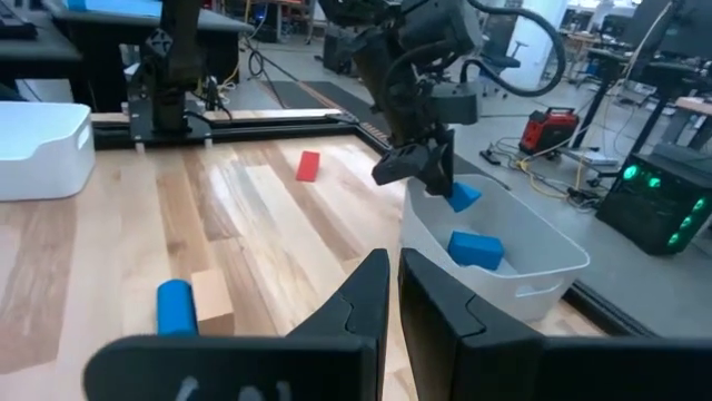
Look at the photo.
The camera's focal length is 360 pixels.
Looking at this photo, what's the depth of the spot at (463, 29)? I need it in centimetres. Around 33.5 centimetres.
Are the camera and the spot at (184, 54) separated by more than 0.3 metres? Yes.
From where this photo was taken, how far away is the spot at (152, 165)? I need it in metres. Around 0.562 metres.
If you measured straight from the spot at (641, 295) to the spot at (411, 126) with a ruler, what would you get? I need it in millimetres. Around 2070 millimetres.
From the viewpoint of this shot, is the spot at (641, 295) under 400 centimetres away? Yes.
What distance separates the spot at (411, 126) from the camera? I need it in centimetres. Around 40.5 centimetres.
